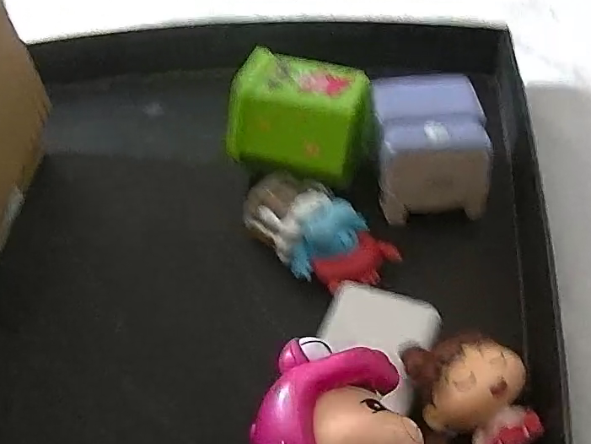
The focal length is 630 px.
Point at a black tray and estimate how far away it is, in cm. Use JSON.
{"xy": [131, 324], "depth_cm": 22.1}
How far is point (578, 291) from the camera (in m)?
0.214
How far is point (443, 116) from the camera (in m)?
0.218
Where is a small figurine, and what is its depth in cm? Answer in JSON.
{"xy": [468, 381], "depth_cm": 17.1}
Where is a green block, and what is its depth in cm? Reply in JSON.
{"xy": [295, 115], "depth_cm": 22.5}
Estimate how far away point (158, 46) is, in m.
0.302
